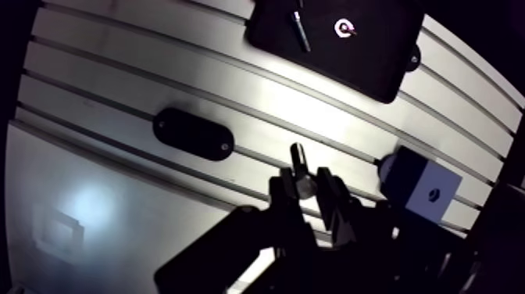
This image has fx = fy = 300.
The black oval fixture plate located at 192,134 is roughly 1.7 in across.
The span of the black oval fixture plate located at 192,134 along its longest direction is 4.1 in.
